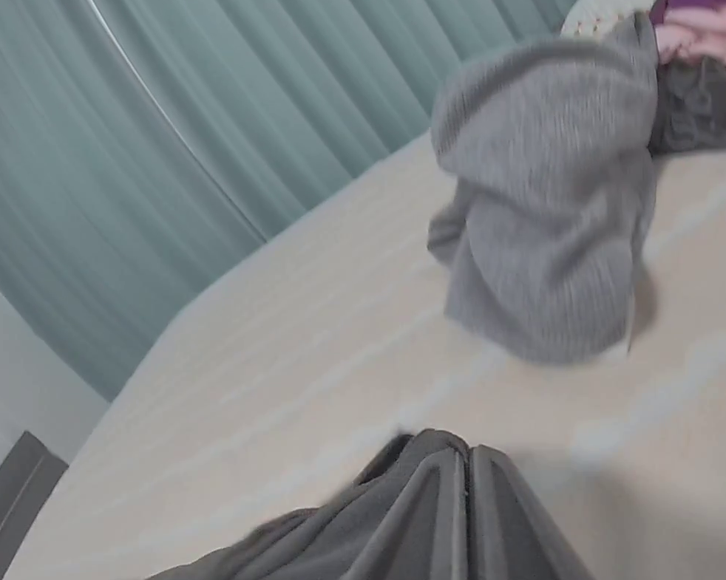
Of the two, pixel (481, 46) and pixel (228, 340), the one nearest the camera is pixel (228, 340).
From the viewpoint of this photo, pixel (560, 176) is 15 cm away.
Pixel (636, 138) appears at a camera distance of 18 cm.
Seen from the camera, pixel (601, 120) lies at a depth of 17 cm.
